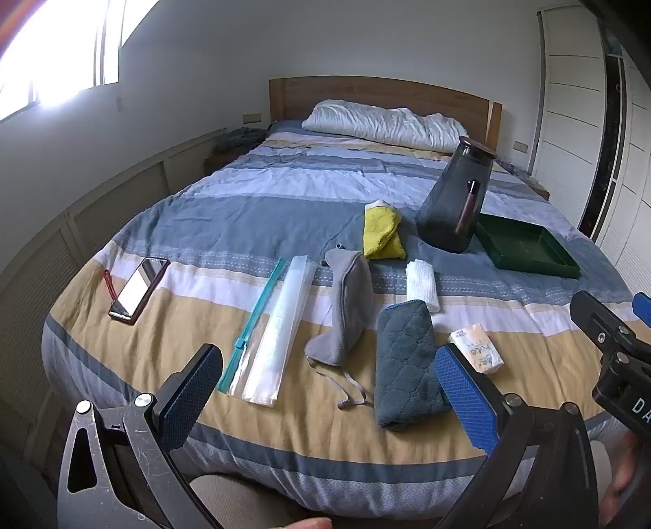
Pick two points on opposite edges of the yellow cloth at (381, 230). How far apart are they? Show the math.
Actual size ~ 6.9 cm
Edges: (363, 230), (398, 230)
Size in pixels = 398 - 363 = 35 px
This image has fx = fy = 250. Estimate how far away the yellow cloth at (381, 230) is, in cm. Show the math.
Distance = focal length * actual size / size in pixels = 250 * 6.9 / 35 = 49.3 cm
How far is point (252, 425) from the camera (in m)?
0.231
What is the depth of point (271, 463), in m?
0.207
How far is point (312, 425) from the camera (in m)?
0.234
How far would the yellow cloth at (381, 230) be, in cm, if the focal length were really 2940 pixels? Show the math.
Distance = focal length * actual size / size in pixels = 2940 * 6.9 / 35 = 579.6 cm
